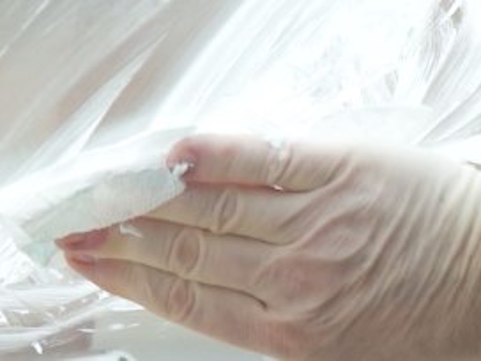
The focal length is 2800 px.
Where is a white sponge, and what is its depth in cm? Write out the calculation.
Position in the image: (89, 192)
Endpoints: (4, 223), (190, 133)
Size in the image = √((190 - 4)² + (223 - 133)²) = 207 px
Real size ≈ 8.5 cm
Depth = focal length · real size / size in the image = 2800 · 8.5 / 207 = 115.0 cm
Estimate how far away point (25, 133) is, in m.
1.21
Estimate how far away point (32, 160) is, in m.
1.21
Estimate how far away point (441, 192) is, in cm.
117.8
